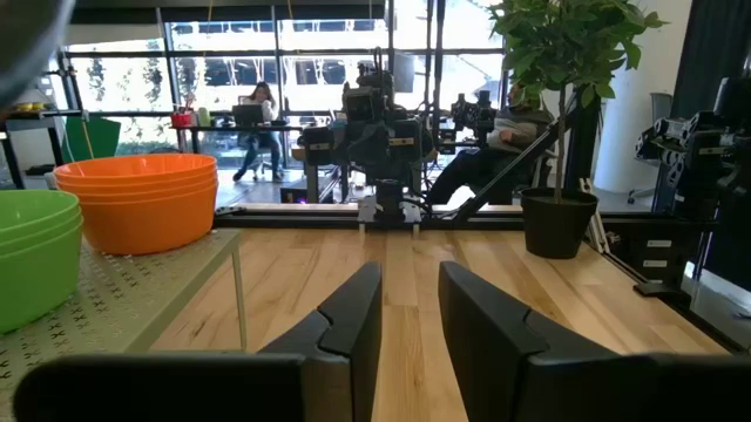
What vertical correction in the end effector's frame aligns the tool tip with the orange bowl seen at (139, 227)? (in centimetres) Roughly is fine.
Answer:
down: 5cm
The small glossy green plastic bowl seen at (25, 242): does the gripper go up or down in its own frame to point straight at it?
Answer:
down
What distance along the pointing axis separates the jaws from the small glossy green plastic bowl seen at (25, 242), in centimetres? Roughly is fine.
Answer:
8cm
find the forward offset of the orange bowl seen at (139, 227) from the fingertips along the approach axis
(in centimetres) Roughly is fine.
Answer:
17cm
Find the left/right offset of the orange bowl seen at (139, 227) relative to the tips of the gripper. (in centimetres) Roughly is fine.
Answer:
left: 19cm
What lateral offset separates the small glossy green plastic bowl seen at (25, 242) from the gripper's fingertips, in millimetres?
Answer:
left: 192mm
